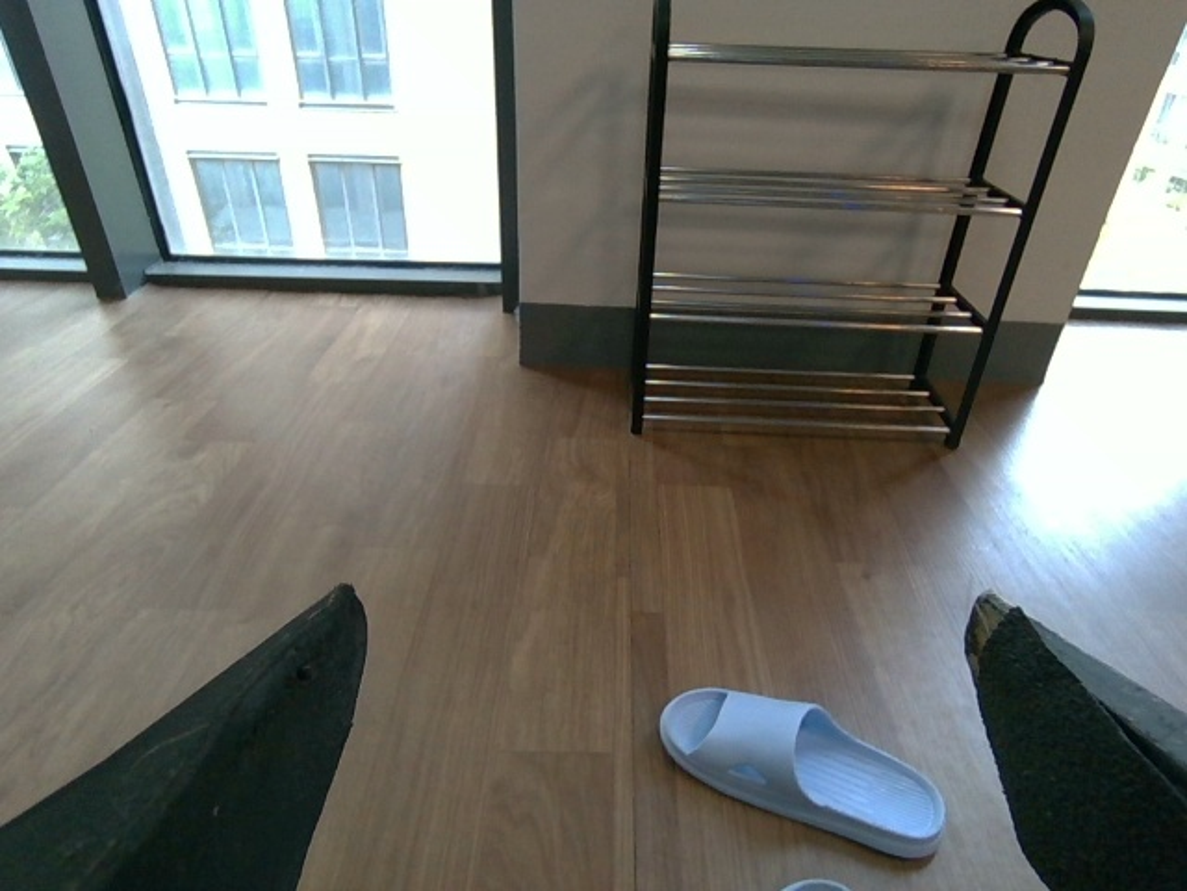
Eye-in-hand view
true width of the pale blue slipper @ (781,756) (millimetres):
94
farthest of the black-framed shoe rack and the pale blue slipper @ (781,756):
black-framed shoe rack
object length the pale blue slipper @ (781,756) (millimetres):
233
